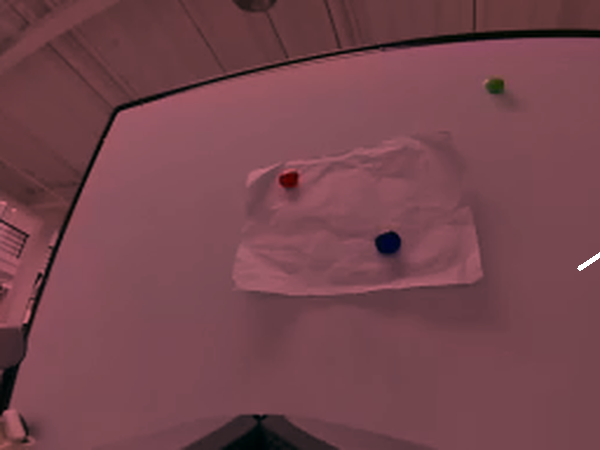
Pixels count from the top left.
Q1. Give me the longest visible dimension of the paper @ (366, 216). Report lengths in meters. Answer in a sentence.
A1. Tip to tip, the paper @ (366, 216) measures about 0.304m.

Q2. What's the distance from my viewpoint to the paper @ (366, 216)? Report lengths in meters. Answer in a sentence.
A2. The camera sees the paper @ (366, 216) at a depth of 0.446m.

